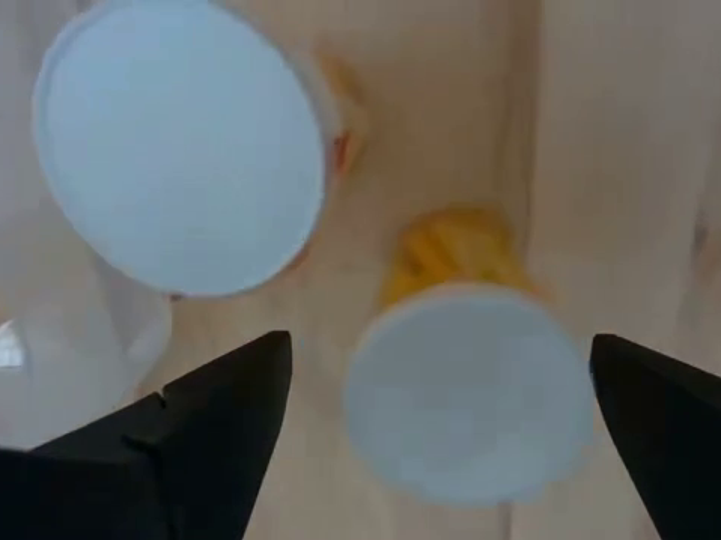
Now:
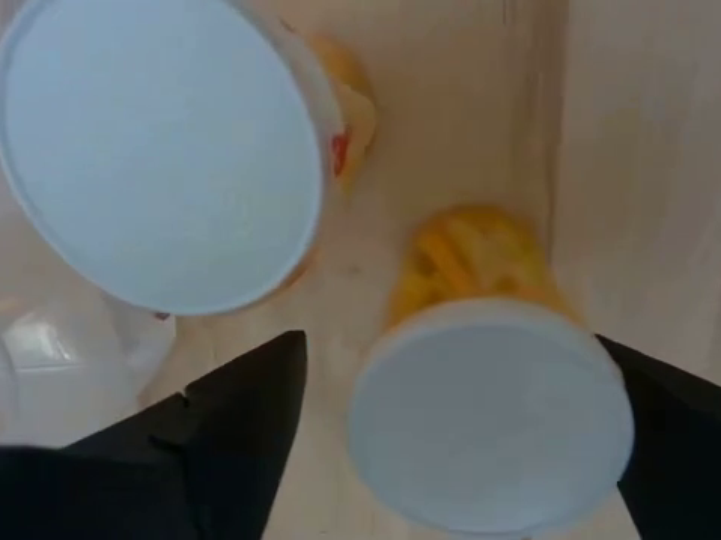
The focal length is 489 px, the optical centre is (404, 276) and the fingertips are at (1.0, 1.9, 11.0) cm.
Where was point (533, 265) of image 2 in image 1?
[512, 262]
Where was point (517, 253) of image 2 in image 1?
[496, 251]
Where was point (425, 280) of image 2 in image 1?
[412, 276]
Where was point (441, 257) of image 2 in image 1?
[427, 256]
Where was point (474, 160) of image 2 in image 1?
[459, 165]
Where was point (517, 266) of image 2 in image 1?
[497, 262]
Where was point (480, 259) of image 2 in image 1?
[464, 255]
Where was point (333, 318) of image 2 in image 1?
[324, 312]
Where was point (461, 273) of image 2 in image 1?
[445, 269]
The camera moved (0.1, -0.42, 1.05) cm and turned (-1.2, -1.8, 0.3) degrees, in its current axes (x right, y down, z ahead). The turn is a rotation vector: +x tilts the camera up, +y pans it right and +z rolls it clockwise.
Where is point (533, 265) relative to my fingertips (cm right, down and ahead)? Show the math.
In image 1: (512, 262)
Lens distortion: small
Corrected for the turn = (512, 262) rotated by (1.2, 1.8, -0.3) degrees = (528, 251)
Disparity in y = 251 - 265 = -14 px
Pixels from centre = 251 - 276 = -25 px
Depth = (focal length * move down - pixels from centre * move ahead) / disparity = (489 * (-0.42) - (-25) * 1.05) / (-14) = (-205.38 - (-26.25)) / (-14) = -179.13 / (-14) = 12.8 cm
Right of the camera = (x - centre x) * depth / focal length = (533 - 404) * 12.8 / 489 = 3.4 cm
Down from the camera = (y - centre y) * depth / focal length = (265 - 276) * 12.8 / 489 = -0.3 cm
From the fingertips = (right, down, depth) - fingertips = (3.4, -0.3, 12.8) - (1.0, 1.9, 11.0) = (2.4, -2.2, 1.8) cm
Is that point where the fingertips would close? no
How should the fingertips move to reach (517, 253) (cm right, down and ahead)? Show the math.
In image 1: (496, 251)
Lens distortion: small
Corrected for the turn = (496, 251) rotated by (1.2, 1.8, -0.3) degrees = (512, 240)
Disparity in y = 240 - 253 = -13 px
Pixels from centre = 240 - 276 = -36 px
Depth = (focal length * move down - pixels from centre * move ahead) / disparity = (489 * (-0.42) - (-36) * 1.05) / (-13) = (-205.38 - (-37.8)) / (-13) = -167.58 / (-13) = 12.9 cm
Right of the camera = (x - centre x) * depth / focal length = (517 - 404) * 12.9 / 489 = 3.0 cm
Down from the camera = (y - centre y) * depth / focal length = (253 - 276) * 12.9 / 489 = -0.6 cm
From the fingertips = (right, down, depth) - fingertips = (3.0, -0.6, 12.9) - (1.0, 1.9, 11.0) = (2.0, -2.5, 1.9) cm
Is that point where the fingertips would close? no
